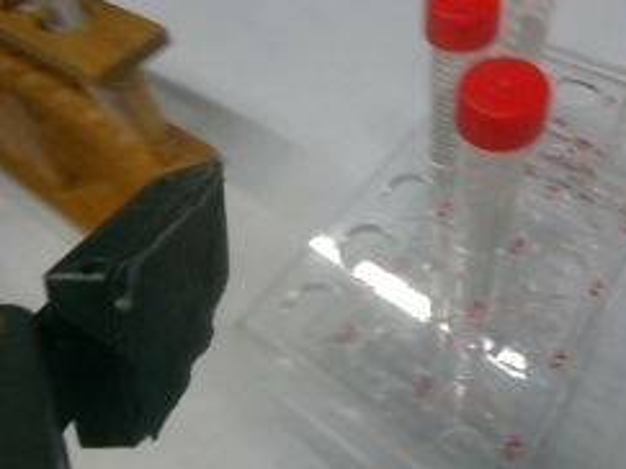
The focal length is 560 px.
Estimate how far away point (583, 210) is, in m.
0.169
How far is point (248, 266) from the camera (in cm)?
24.6
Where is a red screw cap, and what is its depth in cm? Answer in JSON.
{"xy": [462, 1], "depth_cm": 14.6}
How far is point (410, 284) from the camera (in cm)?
15.7
